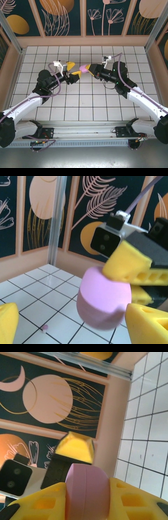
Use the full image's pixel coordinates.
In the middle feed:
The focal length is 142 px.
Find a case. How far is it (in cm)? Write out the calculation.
Position in the image: (102, 301)
Edge pixels: (89, 325), (111, 280)
Size in pixels = sqrt((111 - 89)**2 + (325 - 280)**2) = 50 px
Actual size ~ 3.9 cm
Distance = focal length * actual size / size in pixels = 142 * 3.9 / 50 = 11.1 cm
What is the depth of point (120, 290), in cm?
11.1
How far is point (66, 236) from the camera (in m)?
0.852
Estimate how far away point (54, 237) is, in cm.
87.2
